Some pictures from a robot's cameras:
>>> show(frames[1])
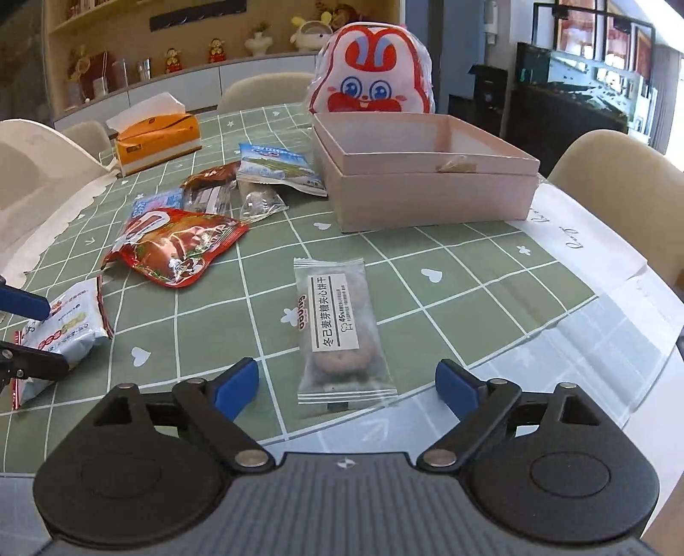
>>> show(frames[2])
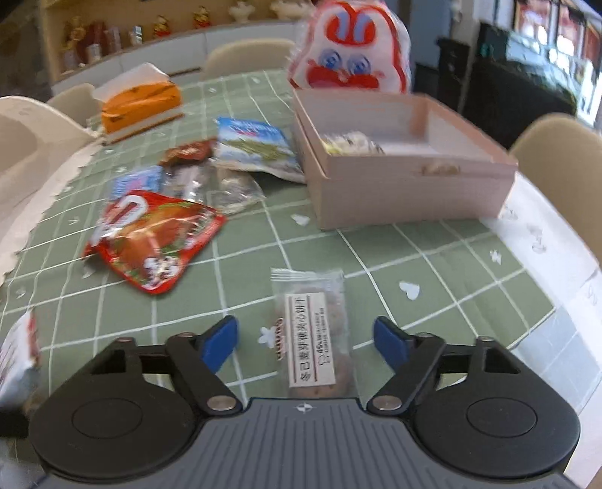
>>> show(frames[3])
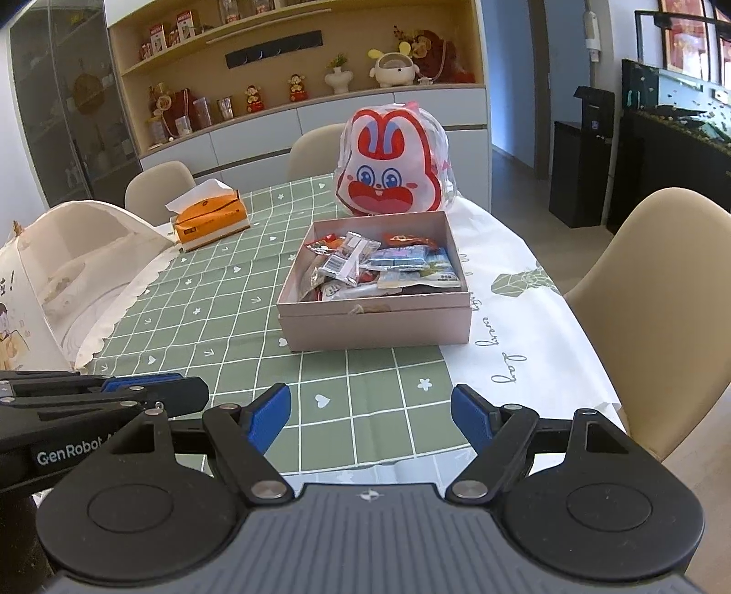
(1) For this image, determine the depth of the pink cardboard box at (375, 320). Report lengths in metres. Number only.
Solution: 0.342
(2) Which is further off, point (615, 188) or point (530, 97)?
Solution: point (530, 97)
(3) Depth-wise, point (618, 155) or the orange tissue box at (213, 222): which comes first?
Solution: orange tissue box at (213, 222)
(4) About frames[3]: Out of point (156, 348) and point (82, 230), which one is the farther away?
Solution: point (82, 230)
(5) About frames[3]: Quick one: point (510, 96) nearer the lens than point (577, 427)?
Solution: no
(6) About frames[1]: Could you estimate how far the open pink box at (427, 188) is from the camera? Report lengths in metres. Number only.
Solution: 0.249
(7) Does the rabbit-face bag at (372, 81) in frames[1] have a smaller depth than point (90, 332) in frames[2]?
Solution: no
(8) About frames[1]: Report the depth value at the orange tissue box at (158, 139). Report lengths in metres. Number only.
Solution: 0.430
